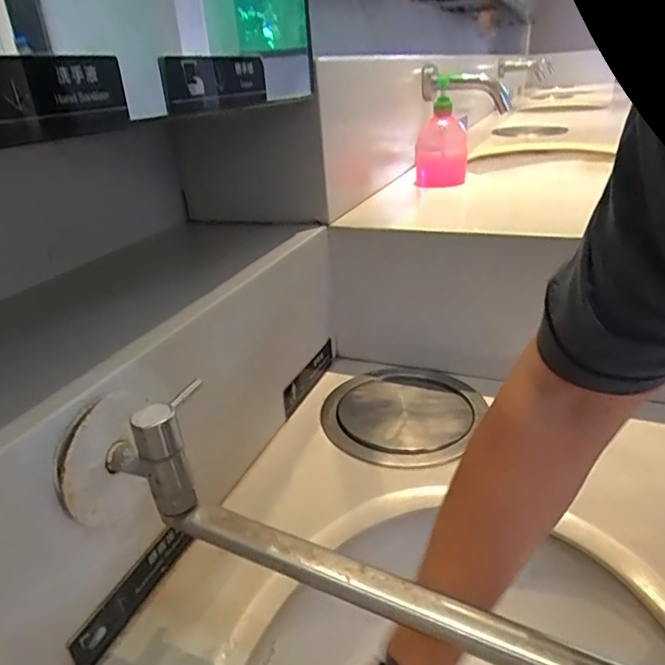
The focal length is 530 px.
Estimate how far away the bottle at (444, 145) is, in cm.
88.1
